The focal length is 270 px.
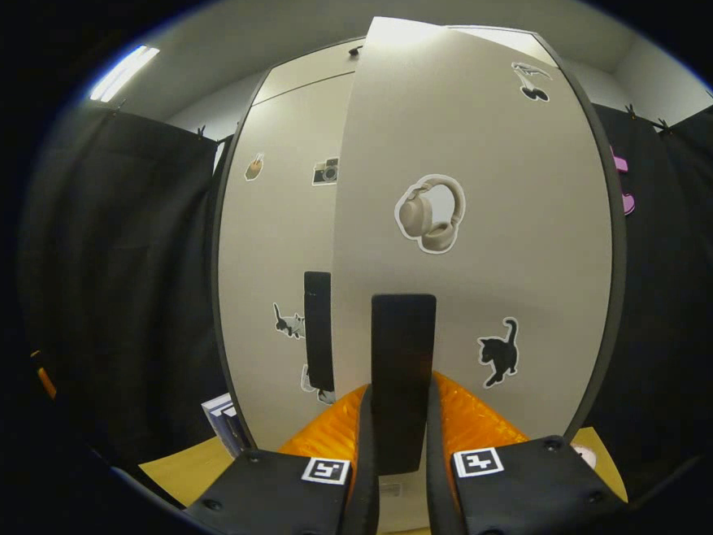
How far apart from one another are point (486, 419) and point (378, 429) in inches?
2.28

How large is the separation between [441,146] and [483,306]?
123 mm

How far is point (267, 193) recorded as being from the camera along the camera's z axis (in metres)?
0.335

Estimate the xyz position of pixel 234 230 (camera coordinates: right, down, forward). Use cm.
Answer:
(-18.6, -6.4, 36.2)

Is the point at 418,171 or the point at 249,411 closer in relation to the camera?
the point at 418,171

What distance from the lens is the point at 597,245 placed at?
0.476 feet

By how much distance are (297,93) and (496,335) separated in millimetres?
461

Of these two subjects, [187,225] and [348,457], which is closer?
[348,457]

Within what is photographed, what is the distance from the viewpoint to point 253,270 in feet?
1.137

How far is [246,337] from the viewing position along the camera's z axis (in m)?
0.361

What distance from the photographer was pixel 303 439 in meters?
0.077

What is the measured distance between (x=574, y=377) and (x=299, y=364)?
319 millimetres

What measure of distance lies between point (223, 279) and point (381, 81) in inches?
14.39

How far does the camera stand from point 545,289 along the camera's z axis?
0.477ft

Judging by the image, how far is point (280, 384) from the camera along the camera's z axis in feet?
1.119

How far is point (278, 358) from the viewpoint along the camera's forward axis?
0.337 meters

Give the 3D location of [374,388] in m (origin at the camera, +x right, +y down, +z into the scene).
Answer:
(0.007, 0.065, 0.112)

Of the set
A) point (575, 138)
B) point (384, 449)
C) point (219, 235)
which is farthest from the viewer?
point (219, 235)

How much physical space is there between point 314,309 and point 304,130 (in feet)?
0.891

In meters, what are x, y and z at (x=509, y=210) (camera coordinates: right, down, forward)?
(0.099, -0.044, 0.147)

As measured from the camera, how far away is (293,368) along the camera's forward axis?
32.7 centimetres

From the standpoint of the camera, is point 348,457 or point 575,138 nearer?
point 348,457

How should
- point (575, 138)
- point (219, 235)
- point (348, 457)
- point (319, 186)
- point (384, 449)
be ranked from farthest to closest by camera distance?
point (219, 235), point (319, 186), point (575, 138), point (384, 449), point (348, 457)
